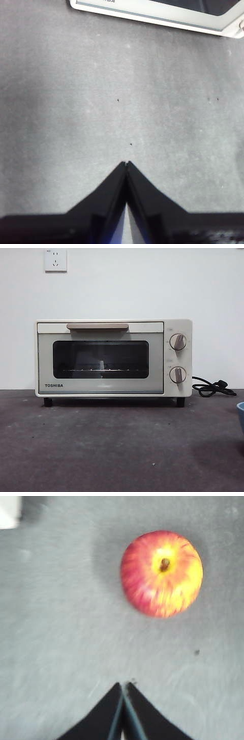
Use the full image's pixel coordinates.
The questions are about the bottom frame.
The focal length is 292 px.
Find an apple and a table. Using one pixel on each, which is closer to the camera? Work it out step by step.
Apple: pixel (162, 574), depth ~ 24.3 cm
Table: pixel (9, 641), depth ~ 30.9 cm
Compare the depths: 24.3 < 30.9
Answer: apple
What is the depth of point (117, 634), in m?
0.302
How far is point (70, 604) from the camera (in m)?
0.309
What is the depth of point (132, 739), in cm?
10.1
